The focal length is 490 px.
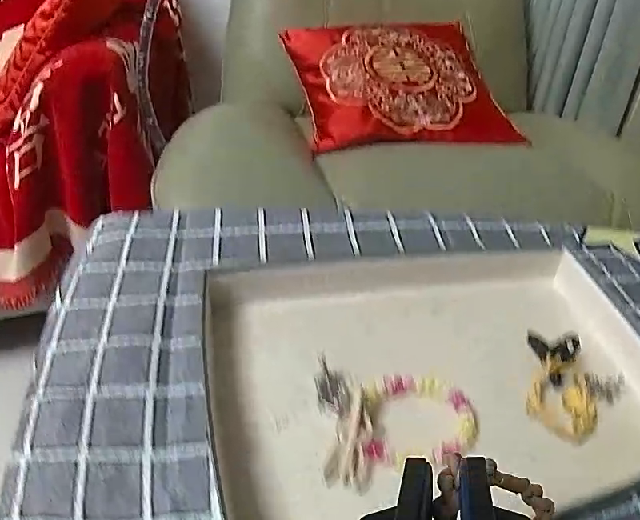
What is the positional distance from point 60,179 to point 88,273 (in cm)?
48.3

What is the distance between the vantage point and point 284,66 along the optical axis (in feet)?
3.438

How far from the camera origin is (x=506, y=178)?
76.9 cm

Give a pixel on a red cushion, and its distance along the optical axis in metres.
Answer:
(402, 87), 0.887 metres

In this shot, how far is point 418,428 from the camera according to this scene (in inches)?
10.32

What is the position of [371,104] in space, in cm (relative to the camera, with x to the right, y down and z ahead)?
(8.1, -28.1, 85.9)

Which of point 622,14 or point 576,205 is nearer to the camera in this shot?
point 576,205

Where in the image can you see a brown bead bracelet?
[526,495]

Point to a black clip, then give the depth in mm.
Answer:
(554, 347), 294 mm

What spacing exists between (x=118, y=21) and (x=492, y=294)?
110.5 centimetres

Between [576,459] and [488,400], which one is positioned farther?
[488,400]

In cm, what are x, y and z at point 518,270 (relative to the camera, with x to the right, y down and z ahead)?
(16.0, 0.6, 38.0)

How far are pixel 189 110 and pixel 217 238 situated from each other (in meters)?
1.234

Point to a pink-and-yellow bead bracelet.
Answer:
(430, 423)

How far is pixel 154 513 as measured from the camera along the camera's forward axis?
220mm

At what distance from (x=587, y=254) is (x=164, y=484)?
16.64 inches

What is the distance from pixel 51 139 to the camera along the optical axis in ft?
2.343

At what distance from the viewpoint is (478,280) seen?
37.5 centimetres

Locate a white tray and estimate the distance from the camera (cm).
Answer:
(250,311), 34.0 cm

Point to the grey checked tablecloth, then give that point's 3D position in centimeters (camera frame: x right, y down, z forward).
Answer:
(122,439), at (-11.7, 9.4, 25.3)

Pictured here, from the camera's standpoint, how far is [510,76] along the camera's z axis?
118.4 centimetres

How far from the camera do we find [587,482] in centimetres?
23.0

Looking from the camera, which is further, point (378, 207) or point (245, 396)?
point (378, 207)
